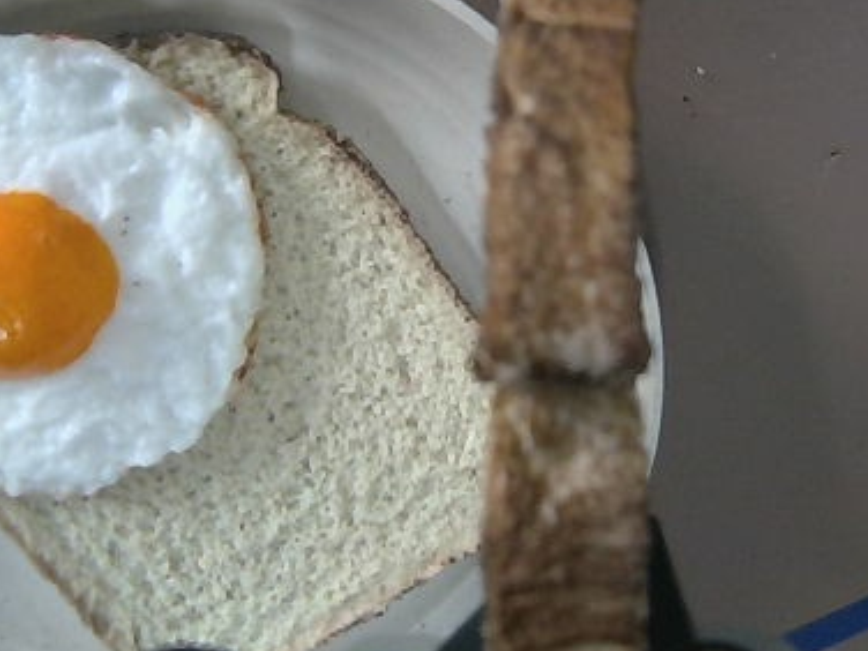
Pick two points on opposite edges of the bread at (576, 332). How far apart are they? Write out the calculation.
Actual size: about 1.7 cm
Edges: (481, 332), (645, 332)
Size in the image = 645 - 481 = 164 px
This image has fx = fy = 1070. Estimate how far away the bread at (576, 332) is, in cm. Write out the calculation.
Distance from the camera = focal length * actual size / size in the image = 1070 * 1.7 / 164 = 11.1 cm
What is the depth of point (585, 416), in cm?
10.8
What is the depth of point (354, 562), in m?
0.232
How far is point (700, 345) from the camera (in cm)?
26.5
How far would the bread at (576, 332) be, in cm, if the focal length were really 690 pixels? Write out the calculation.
Distance from the camera = focal length * actual size / size in the image = 690 * 1.7 / 164 = 7.2 cm
